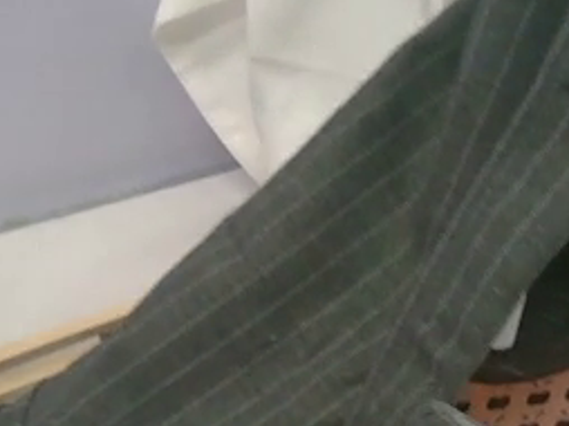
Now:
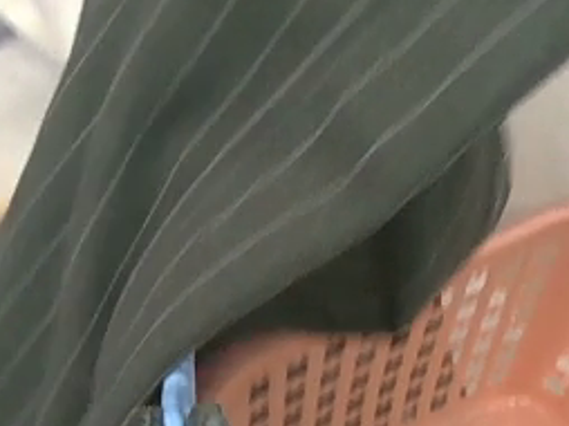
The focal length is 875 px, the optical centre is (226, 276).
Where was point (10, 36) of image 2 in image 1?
[223, 171]
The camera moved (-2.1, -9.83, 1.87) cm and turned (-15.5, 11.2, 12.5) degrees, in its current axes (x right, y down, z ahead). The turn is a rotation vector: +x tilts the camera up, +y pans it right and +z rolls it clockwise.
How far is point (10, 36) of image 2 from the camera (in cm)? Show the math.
Same point in image 1: (223, 171)
Lens distortion: small
Corrected for the turn = (223, 171) rotated by (15.5, -11.2, -12.5) degrees = (-10, -65)
Shift in y = -65 − 36 = -101 px
Pixels from centre = -65 − 276 = -341 px
Depth = (focal length × move down − pixels from centre × move ahead) ÷ shift = (875 × (-9.83) − (-341) × 1.87) ÷ (-101) = (-8601.25 − (-637.67)) ÷ (-101) = -7963.58 ÷ (-101) = 78.8 cm
